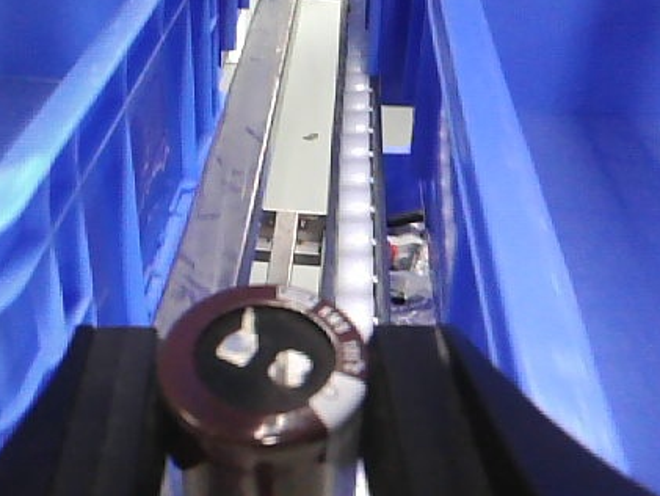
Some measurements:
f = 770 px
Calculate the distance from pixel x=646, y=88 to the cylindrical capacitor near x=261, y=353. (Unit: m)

The distance is about 0.56 metres.

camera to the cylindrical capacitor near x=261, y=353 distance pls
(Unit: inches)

Close to 4 inches.

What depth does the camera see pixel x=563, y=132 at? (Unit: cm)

58 centimetres, roughly.

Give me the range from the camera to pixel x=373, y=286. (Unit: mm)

Around 491 millimetres.

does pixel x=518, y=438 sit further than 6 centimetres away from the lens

yep

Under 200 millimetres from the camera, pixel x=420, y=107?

nope

